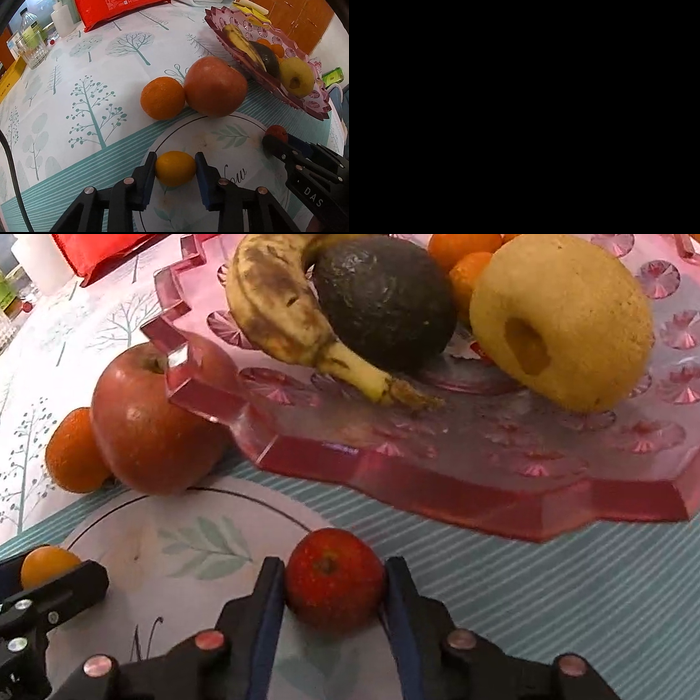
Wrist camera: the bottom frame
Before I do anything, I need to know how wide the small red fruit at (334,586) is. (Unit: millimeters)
30 mm
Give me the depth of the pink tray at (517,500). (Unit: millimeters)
61 mm
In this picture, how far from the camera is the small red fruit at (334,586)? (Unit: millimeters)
103 mm
